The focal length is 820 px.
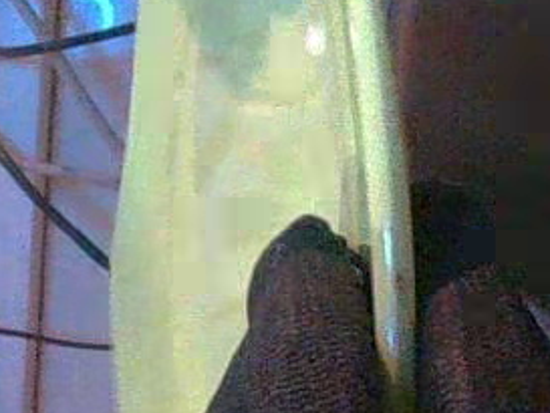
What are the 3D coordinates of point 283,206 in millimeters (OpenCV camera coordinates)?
(2, 0, 160)

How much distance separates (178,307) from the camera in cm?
21.7

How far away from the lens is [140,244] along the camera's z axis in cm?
24.2

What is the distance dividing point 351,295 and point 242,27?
4.14 inches

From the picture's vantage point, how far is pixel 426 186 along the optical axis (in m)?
0.090

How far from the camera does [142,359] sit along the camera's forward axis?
0.235 meters

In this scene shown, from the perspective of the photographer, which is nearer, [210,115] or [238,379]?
[238,379]

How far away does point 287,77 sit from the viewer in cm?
15.4

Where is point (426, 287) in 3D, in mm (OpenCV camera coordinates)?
(14, 8, 76)

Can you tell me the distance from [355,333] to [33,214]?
465 millimetres

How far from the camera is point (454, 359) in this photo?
0.069 metres

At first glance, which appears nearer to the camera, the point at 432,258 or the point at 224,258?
the point at 432,258

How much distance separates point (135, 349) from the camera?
0.783ft

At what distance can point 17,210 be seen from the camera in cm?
51.0

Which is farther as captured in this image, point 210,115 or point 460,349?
point 210,115

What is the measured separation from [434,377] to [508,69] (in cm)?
38.6

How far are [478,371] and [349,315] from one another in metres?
0.013

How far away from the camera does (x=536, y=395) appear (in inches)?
2.56

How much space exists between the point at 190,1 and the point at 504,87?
274mm

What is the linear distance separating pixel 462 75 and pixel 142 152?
0.245 meters

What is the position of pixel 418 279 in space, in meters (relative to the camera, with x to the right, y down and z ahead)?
(0.014, 0.007, 0.077)
